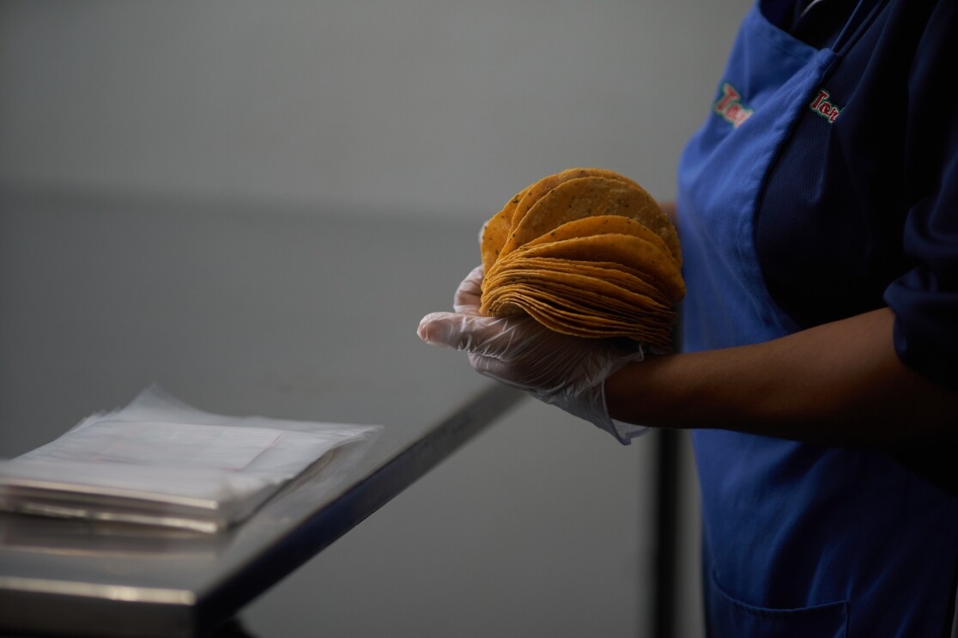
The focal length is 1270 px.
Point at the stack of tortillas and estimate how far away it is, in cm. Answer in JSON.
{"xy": [585, 258], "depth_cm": 87.2}
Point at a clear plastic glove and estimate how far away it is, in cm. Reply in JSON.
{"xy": [535, 356], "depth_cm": 90.5}
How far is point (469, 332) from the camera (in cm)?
92.1
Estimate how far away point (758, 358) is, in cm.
84.8
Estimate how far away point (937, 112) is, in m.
0.84
